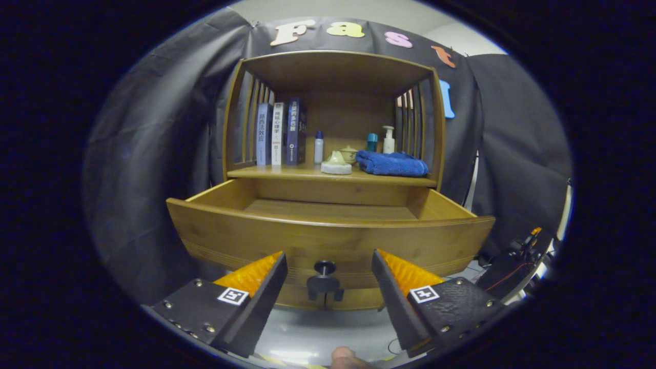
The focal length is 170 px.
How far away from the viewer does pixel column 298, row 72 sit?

41.4 centimetres.

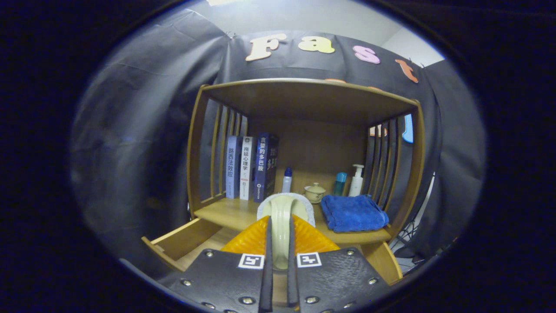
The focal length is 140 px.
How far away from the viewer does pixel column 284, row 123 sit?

60.3 centimetres.

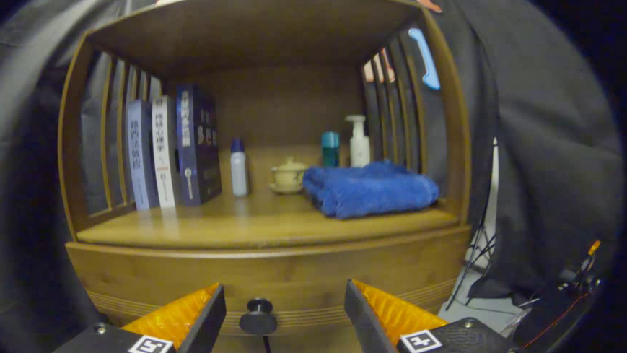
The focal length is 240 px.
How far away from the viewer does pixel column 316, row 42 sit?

43.7 centimetres.

